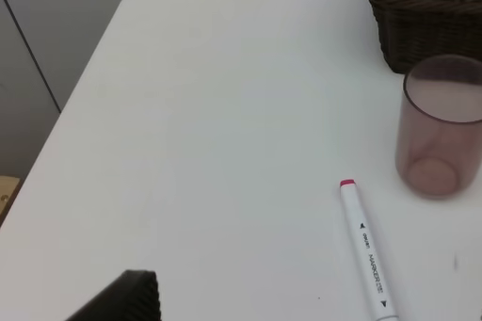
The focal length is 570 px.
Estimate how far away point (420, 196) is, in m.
0.408
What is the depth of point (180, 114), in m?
0.467
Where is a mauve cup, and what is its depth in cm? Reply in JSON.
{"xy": [451, 127], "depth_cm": 34.3}
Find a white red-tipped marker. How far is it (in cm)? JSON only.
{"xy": [374, 266], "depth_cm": 36.1}
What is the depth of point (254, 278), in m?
0.370
